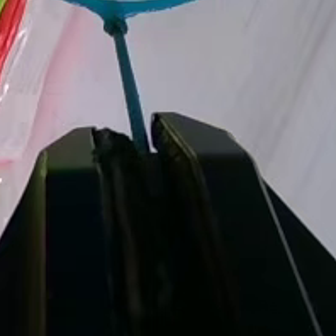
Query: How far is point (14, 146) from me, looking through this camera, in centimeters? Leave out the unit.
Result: 58.6
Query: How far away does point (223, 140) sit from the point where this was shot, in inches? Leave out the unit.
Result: 3.1
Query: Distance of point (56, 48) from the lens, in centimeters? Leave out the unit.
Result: 58.9
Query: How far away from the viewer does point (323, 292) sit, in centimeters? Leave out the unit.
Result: 6.7
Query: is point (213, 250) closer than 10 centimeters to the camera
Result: Yes
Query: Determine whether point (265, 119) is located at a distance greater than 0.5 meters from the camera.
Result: Yes
